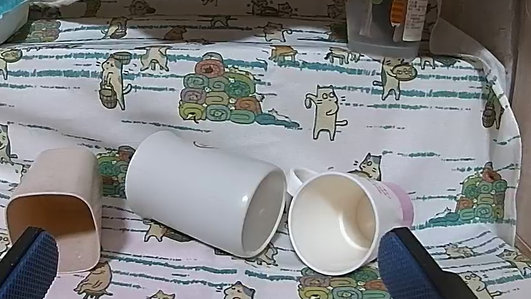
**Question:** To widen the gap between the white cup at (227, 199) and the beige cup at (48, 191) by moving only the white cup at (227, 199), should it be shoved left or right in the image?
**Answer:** right

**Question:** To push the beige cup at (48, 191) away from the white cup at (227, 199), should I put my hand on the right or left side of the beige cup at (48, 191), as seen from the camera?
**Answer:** right

